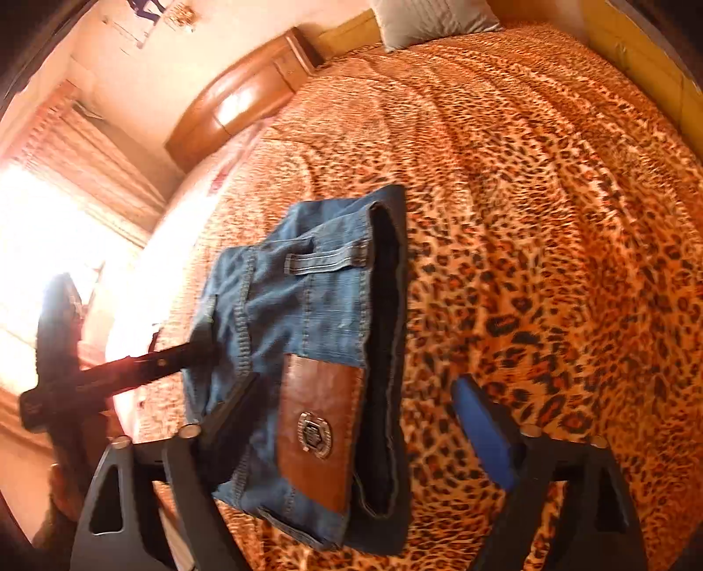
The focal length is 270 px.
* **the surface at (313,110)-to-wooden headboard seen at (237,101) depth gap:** 0.583m
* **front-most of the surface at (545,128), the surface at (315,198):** the surface at (545,128)
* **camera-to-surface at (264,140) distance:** 0.742m
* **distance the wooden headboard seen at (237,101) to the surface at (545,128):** 1.772m
